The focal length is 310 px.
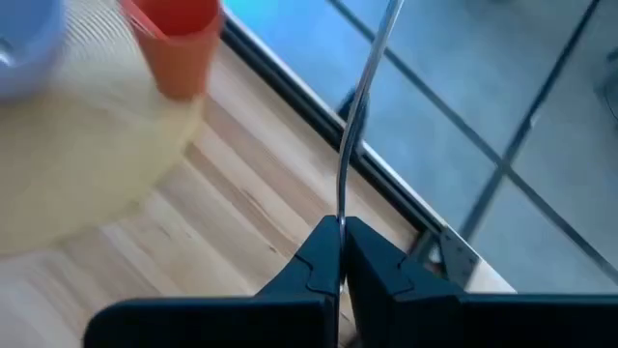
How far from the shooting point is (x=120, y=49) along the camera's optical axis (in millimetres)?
339

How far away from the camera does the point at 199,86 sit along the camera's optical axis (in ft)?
1.082

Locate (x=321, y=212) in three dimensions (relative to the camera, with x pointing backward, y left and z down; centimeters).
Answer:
(-35.4, -0.7, 4.3)

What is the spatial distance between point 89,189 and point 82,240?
0.148 ft

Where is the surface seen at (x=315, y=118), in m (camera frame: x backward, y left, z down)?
(-0.383, 0.000, -0.068)

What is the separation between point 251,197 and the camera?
0.332 m

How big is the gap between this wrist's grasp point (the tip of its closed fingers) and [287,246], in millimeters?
229

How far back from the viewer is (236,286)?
0.297 meters

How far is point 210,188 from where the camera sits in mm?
321

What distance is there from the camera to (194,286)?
0.285 metres

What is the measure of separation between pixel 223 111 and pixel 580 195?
90.51 inches

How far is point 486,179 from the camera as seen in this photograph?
1.645 meters

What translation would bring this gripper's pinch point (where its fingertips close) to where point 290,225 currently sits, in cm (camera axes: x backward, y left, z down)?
(-22.6, 3.7, 3.6)

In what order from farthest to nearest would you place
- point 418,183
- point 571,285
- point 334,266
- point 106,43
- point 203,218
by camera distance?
point 571,285 > point 418,183 > point 106,43 > point 203,218 > point 334,266

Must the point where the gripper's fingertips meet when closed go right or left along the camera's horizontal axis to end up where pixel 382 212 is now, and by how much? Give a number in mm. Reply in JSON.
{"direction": "right", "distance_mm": 71}

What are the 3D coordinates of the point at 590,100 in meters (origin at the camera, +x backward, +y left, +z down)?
(-2.263, -2.003, -0.538)

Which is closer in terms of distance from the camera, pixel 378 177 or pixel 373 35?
pixel 378 177

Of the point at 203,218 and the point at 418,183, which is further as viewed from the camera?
the point at 418,183

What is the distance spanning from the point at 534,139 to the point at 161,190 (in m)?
2.196

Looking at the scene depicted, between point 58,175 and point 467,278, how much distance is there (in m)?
0.433

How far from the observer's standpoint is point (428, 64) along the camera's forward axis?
1.805m

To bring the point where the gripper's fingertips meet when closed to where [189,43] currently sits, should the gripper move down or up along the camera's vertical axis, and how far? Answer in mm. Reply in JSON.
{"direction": "up", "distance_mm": 124}

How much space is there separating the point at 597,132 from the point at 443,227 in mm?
2551

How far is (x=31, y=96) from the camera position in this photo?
0.294 metres

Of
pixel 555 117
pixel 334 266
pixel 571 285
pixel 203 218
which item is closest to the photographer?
pixel 334 266

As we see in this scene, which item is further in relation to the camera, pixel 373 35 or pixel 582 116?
pixel 582 116

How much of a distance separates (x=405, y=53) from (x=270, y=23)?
0.769 meters
